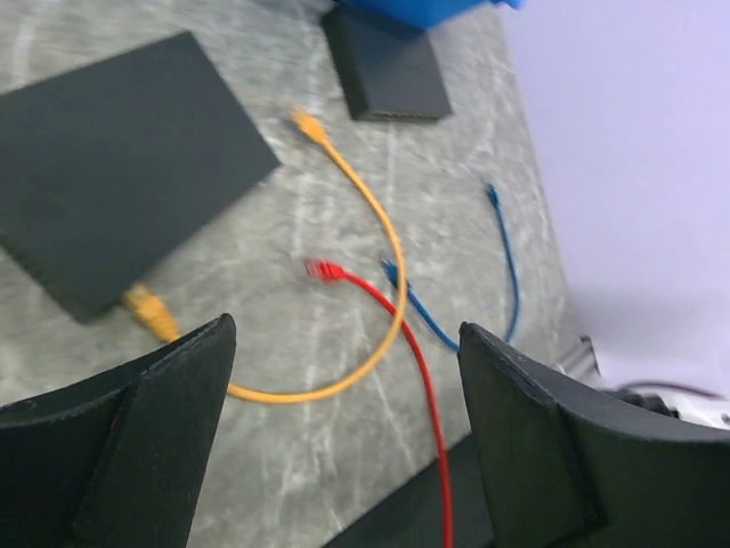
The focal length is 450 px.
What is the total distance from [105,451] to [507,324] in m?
0.537

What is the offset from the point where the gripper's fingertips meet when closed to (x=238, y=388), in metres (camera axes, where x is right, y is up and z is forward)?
(-0.071, -0.052, 0.127)

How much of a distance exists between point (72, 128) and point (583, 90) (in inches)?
29.76

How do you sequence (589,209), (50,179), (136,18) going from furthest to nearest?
(589,209)
(136,18)
(50,179)

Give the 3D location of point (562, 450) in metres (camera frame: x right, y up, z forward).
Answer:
(0.032, -0.028, 0.071)

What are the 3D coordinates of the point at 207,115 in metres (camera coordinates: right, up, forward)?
(-0.095, 0.098, 0.271)

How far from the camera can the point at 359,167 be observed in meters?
0.409

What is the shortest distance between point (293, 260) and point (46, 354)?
16.4cm

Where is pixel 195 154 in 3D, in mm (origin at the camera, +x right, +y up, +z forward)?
(-98, 71, 260)

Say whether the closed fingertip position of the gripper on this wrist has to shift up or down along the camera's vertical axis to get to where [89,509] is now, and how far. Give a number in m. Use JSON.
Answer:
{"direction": "down", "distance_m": 0.020}

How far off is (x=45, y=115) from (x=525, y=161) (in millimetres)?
669

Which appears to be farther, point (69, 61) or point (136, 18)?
point (136, 18)

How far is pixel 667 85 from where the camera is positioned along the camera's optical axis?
0.655 m

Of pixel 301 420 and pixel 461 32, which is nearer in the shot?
pixel 301 420

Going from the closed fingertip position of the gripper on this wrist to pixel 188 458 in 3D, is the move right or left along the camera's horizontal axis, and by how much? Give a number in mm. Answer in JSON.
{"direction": "left", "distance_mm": 38}

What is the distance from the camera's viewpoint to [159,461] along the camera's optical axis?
0.096 m

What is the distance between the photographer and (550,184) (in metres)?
0.777

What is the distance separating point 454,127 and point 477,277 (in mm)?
195

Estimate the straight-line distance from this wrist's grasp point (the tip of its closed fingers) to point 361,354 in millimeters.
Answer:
219

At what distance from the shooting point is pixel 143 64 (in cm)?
24.7

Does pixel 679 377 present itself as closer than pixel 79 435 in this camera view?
No

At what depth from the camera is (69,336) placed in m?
0.218

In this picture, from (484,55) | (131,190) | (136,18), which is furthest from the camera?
(484,55)

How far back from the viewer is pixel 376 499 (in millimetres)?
346

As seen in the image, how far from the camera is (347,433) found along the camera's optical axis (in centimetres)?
33.6

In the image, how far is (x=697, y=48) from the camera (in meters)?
0.629

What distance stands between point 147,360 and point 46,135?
0.538 ft
